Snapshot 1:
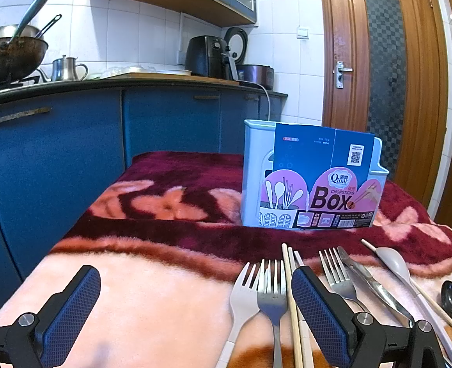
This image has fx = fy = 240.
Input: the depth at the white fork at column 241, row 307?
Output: Maybe 0.157m.
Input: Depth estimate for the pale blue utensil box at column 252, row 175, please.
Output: Roughly 0.259m from the viewpoint.
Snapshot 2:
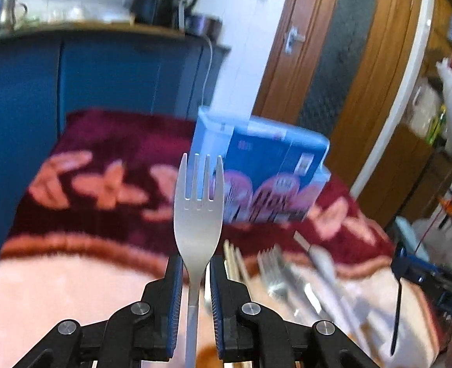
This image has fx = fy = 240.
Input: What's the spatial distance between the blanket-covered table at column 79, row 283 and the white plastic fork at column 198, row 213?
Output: Around 0.133m.
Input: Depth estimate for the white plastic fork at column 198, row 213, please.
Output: The depth is 0.129m.
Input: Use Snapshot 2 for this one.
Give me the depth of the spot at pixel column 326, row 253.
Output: Somewhere near 0.281m.
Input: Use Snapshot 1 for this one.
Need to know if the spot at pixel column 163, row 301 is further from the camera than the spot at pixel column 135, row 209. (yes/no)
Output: No
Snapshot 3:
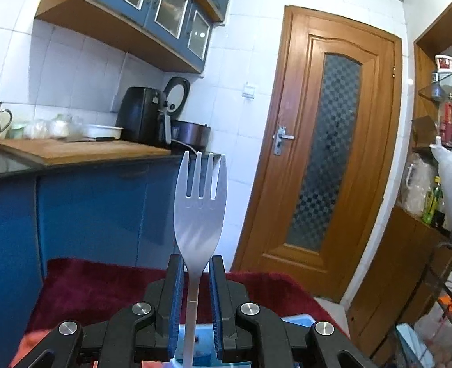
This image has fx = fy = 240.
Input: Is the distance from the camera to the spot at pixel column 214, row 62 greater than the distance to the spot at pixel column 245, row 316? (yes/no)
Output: Yes
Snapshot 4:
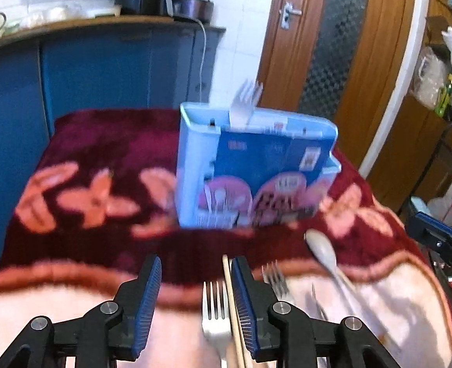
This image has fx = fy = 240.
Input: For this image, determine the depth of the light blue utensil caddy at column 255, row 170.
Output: Approximately 0.219m.
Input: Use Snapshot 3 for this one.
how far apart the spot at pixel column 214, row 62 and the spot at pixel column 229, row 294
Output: About 1.681m apart.
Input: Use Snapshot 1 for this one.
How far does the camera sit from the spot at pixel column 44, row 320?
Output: Maybe 0.054m.
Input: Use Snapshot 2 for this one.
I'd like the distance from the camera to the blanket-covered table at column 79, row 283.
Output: Maybe 0.164m.
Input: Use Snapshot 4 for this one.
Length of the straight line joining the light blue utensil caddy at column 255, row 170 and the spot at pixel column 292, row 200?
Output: Around 0.071m, point to point.
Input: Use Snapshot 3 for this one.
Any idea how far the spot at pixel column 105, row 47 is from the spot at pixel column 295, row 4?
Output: Somewhere around 1.287m.
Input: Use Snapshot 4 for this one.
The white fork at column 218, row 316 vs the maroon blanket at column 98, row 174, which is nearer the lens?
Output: Closer: the white fork
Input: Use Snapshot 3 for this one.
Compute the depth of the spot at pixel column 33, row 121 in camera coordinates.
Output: About 0.628m from the camera.
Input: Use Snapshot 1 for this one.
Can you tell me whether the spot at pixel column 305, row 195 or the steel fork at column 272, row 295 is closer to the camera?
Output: Looks like the steel fork at column 272, row 295.
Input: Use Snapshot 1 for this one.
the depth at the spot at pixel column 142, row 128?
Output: Somewhere near 0.650m.
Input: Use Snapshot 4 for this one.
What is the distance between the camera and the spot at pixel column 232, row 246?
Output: 0.241m, roughly.
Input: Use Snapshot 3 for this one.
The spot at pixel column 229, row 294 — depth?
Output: About 0.085m.
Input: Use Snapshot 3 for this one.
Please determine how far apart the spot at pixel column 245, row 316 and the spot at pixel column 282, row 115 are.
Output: Roughly 1.485m.
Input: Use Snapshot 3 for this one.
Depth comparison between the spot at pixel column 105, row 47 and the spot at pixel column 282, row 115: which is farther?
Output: The spot at pixel column 282, row 115 is further away.
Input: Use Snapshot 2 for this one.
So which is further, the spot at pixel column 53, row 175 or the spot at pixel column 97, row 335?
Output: The spot at pixel column 53, row 175 is further away.
